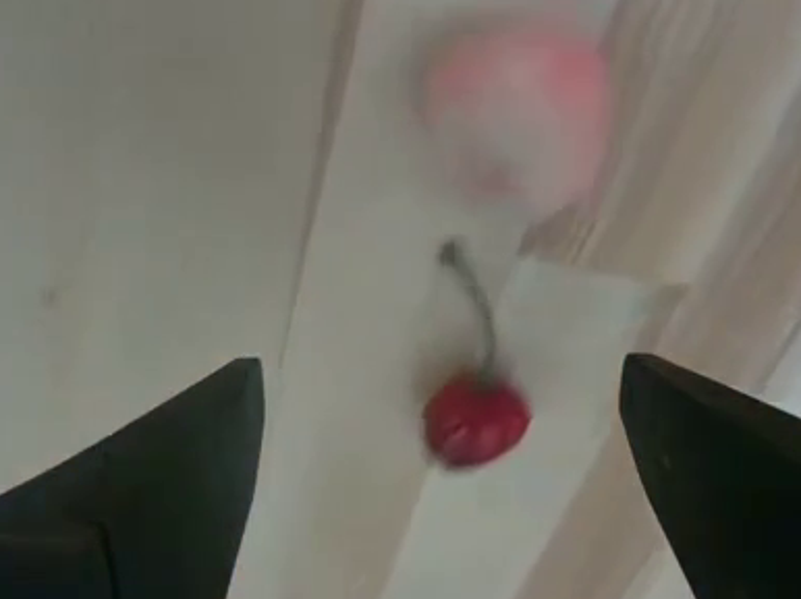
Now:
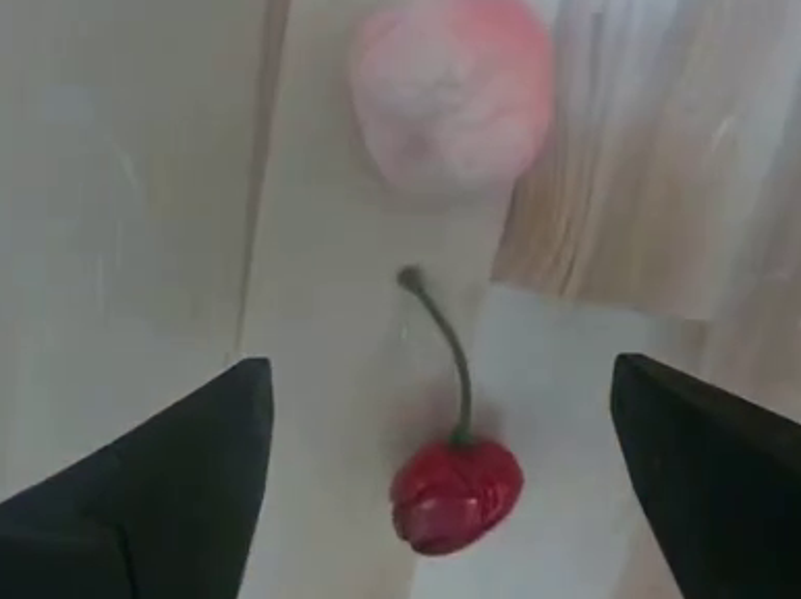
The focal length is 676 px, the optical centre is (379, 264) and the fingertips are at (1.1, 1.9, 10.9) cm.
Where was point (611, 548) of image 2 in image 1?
[587, 449]
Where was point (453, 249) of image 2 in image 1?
[489, 233]
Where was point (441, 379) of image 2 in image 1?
[469, 328]
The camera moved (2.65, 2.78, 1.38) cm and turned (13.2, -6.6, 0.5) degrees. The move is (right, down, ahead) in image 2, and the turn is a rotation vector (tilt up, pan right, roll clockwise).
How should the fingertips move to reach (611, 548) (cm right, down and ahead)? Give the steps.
Match in image 1: (587, 449)
Lens distortion: small
Corrected for the turn = (587, 449) rotated by (-13.2, 6.6, -0.5) degrees = (705, 643)
Shift in y = 643 - 548 = 95 px
Pixels from centre = 643 - 264 = 379 px
Depth = (focal length · move down - pixels from centre · move ahead) / shift = (676 · 2.78 - 379 · 1.38) / 95 = (1879.28 - 523.02) / 95 = 1356.26 / 95 = 14.3 cm
Right of the camera = (x - centre x) · depth / focal length = (611 - 379) · 14.3 / 676 = 4.9 cm
Down from the camera = (y - centre y) · depth / focal length = (548 - 264) · 14.3 / 676 = 6.0 cm
From the fingertips = (right, down, depth) - fingertips = (4.9, 6.0, 14.3) - (1.1, 1.9, 10.9) = (3.8, 4.1, 3.4) cm
Between the fingers? no
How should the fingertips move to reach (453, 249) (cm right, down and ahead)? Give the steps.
Match in image 1: (489, 233)
Lens distortion: small
Corrected for the turn = (489, 233) rotated by (-13.2, 6.6, -0.5) degrees = (574, 390)
Shift in y = 390 - 249 = 141 px
Pixels from centre = 390 - 264 = 126 px
Depth = (focal length · move down - pixels from centre · move ahead) / shift = (676 · 2.78 - 126 · 1.38) / 141 = (1879.28 - 173.88) / 141 = 1705.4 / 141 = 12.1 cm
Right of the camera = (x - centre x) · depth / focal length = (453 - 379) · 12.1 / 676 = 1.3 cm
Down from the camera = (y - centre y) · depth / focal length = (249 - 264) · 12.1 / 676 = -0.3 cm
From the fingertips = (right, down, depth) - fingertips = (1.3, -0.3, 12.1) - (1.1, 1.9, 10.9) = (0.2, -2.2, 1.2) cm
Between the fingers? no
